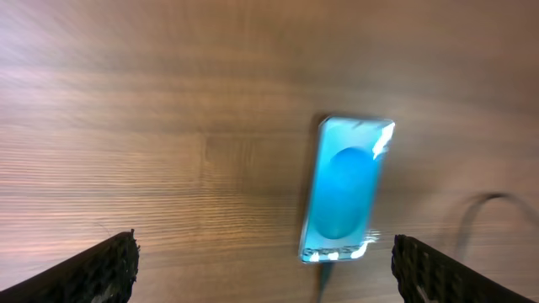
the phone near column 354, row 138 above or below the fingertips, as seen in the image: Above.
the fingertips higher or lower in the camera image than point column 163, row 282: Higher.
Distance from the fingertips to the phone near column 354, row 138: 0.179 m.
